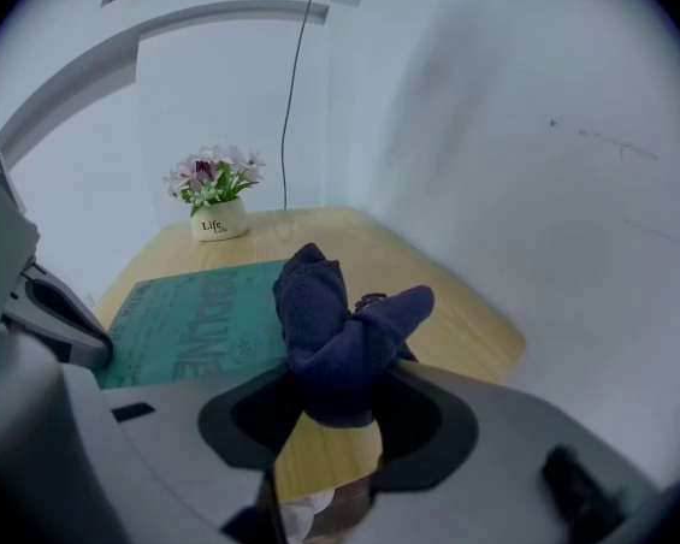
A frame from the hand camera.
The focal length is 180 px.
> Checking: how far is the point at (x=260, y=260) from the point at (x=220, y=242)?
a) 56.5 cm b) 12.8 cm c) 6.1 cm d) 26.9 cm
b
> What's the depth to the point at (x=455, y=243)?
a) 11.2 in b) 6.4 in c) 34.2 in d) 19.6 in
a
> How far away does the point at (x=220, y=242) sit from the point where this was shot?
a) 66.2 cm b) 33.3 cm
b
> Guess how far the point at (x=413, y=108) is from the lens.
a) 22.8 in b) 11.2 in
b
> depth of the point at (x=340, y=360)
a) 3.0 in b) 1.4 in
a
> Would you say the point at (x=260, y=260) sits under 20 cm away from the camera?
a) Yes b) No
b
